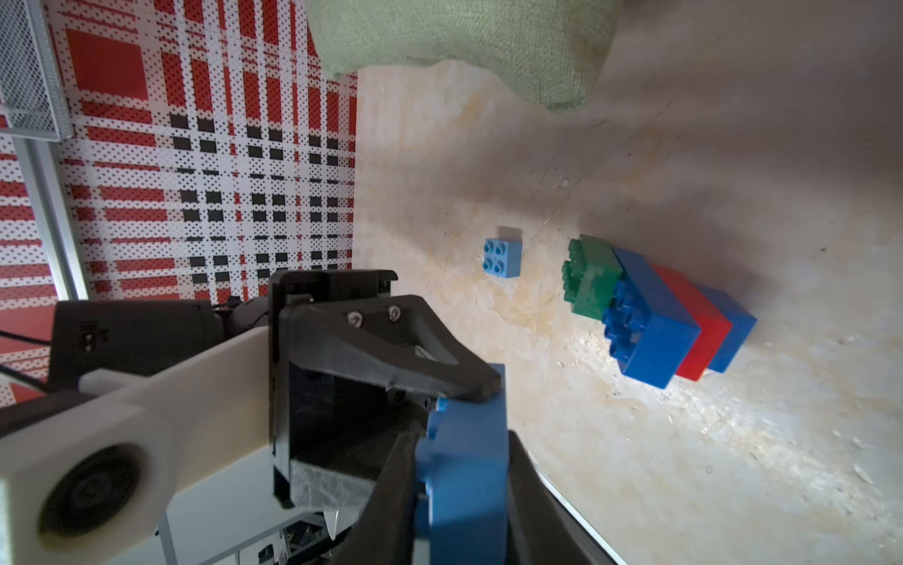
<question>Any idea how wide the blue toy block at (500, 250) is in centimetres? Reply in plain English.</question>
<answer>That'd be about 3.5 cm.</answer>
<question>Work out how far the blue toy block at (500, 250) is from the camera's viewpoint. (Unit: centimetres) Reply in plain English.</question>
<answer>29.0 cm or so.</answer>
